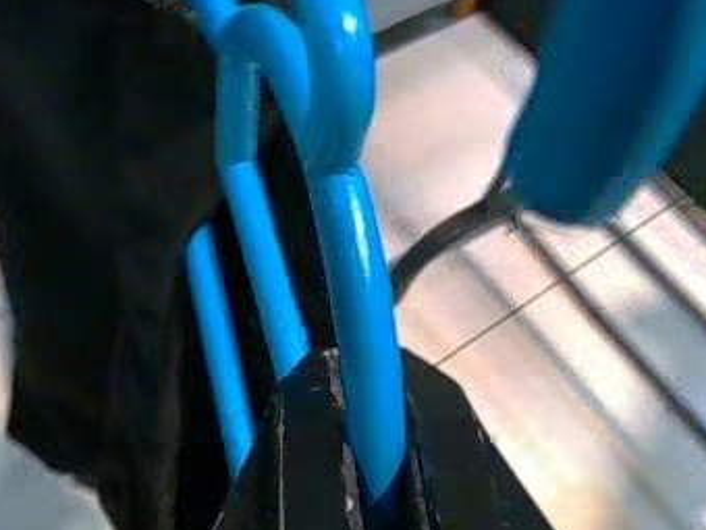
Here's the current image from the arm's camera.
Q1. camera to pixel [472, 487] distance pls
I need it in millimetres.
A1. 76 mm

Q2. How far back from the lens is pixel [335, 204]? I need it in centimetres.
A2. 8 cm

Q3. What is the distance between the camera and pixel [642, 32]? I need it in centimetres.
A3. 6 cm

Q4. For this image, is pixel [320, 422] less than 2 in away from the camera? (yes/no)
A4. no

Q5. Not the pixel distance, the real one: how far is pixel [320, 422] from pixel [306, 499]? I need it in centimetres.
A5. 1 cm

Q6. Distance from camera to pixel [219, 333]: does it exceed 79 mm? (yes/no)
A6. yes

